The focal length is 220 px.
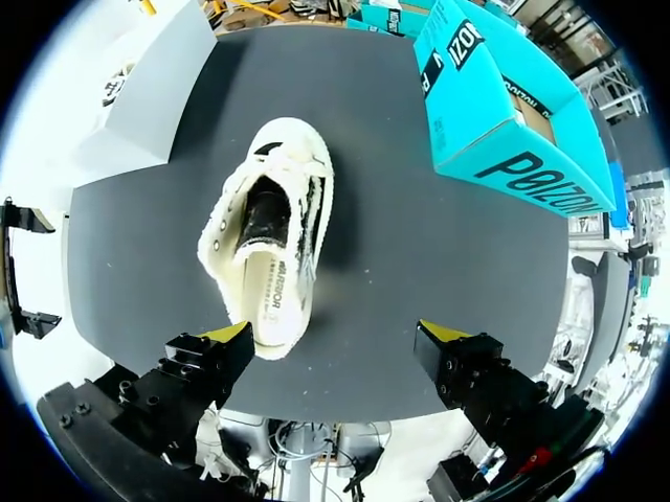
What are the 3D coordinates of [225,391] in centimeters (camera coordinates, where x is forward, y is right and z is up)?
(6.7, -4.5, -5.8)

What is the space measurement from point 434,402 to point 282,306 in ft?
0.95

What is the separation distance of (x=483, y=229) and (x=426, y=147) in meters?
0.14

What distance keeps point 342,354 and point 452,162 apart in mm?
272

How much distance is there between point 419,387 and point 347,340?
0.14 metres

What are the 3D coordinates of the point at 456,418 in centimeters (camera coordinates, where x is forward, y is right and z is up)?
(103.1, 85.2, -120.6)

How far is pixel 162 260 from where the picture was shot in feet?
0.79

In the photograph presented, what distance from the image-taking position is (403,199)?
0.854 ft

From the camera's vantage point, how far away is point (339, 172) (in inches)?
10.06

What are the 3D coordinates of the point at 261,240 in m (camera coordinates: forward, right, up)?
(0.157, -0.056, 0.006)

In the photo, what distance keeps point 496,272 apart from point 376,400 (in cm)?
26.0

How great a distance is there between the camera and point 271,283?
0.739ft

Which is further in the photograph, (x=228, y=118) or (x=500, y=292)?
(x=500, y=292)

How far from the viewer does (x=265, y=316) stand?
22.2 centimetres

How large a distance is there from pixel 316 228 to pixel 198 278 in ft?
0.56

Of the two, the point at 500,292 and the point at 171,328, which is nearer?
the point at 171,328

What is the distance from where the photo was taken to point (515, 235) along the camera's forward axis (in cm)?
27.3

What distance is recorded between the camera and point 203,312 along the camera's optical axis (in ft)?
0.80

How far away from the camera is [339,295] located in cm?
25.6

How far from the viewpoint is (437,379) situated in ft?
0.26
